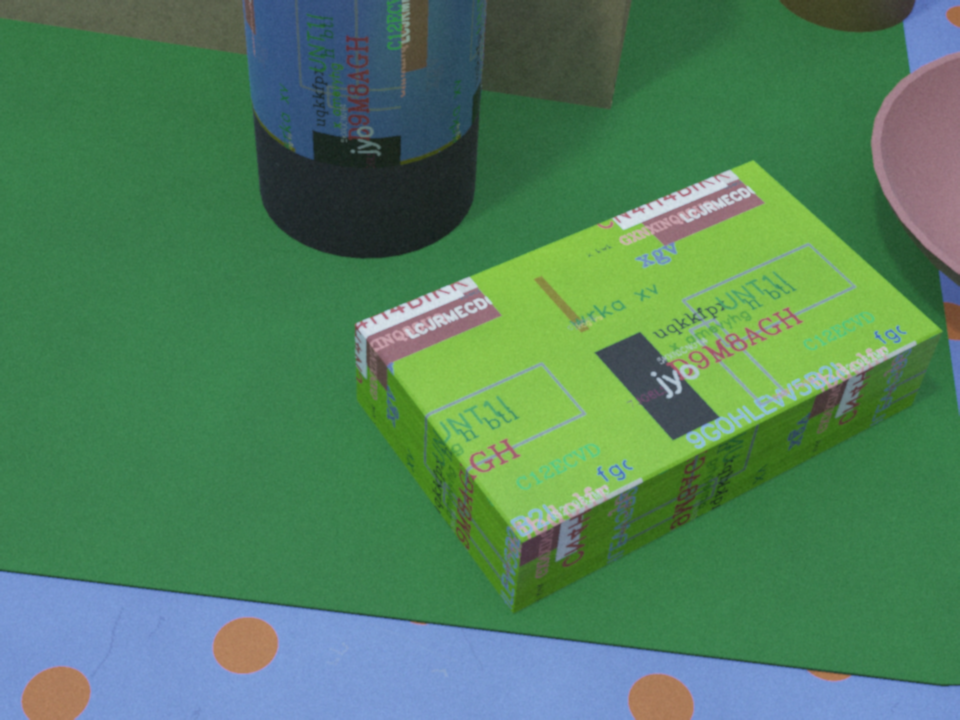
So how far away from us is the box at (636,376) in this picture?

Roughly 41.2cm from the viewpoint.

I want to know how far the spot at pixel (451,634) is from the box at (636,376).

Looks like 8.9cm.

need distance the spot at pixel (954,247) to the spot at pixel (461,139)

That's roughly 17.5cm.

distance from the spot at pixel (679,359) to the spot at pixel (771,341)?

Around 2.9cm.

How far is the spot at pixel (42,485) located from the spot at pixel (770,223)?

About 23.5cm.

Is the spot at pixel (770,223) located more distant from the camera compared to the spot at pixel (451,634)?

yes

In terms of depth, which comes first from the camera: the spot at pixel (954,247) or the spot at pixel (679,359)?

Pretty sure it's the spot at pixel (679,359).

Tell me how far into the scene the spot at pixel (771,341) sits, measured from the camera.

Depth: 42.3cm.

